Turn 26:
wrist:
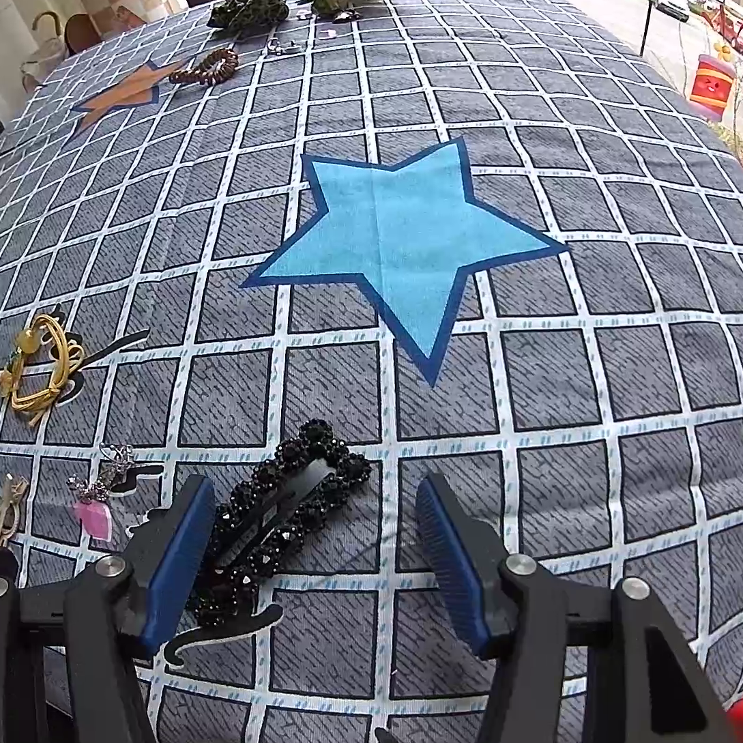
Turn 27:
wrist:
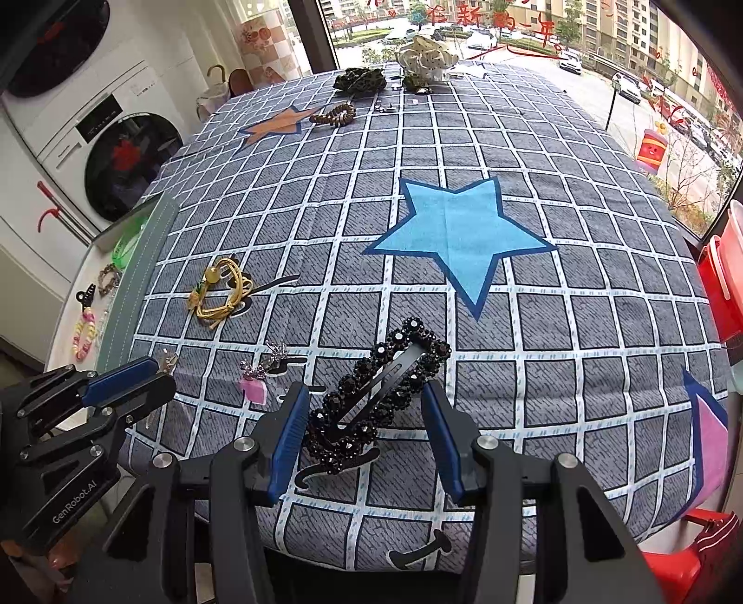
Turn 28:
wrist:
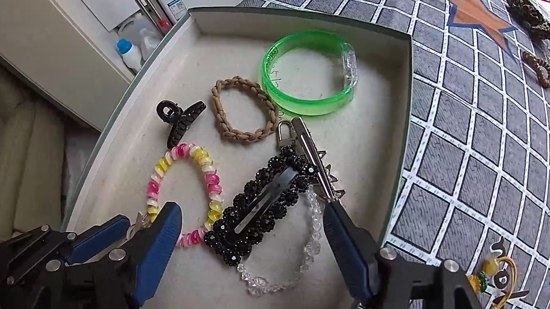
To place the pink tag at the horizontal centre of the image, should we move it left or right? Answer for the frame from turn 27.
right
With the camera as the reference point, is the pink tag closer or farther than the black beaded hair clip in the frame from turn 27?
farther
